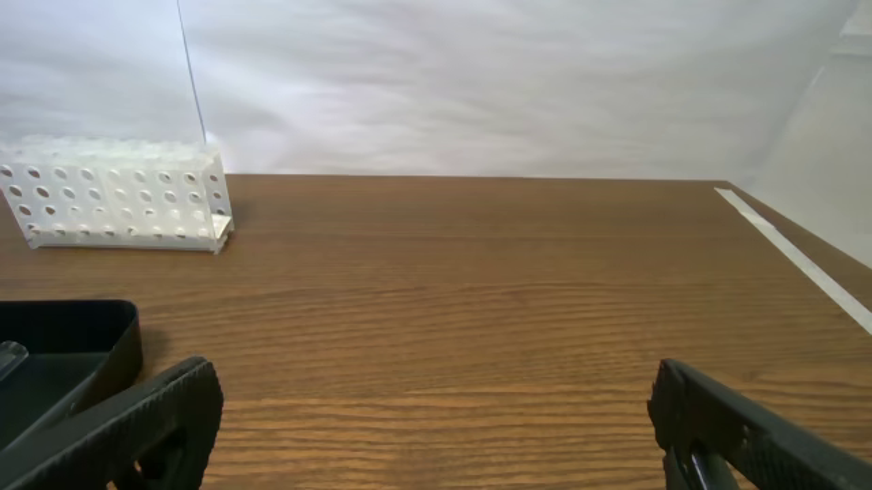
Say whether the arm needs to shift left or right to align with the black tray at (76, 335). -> left
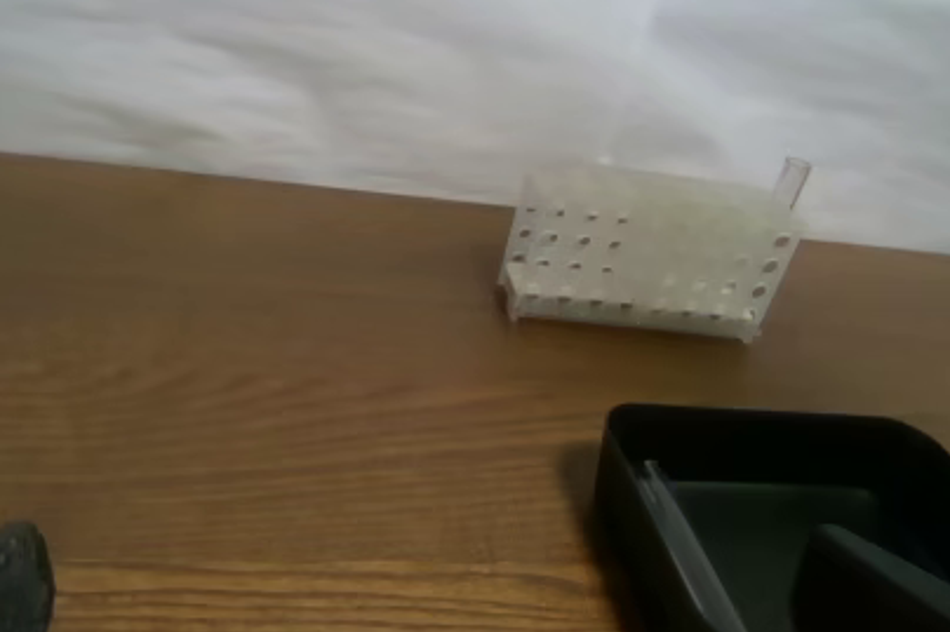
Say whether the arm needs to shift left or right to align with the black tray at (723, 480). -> right
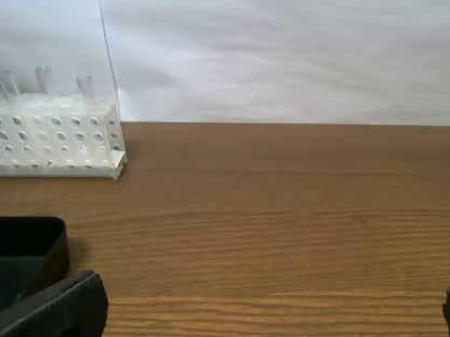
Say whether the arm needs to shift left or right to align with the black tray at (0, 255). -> left
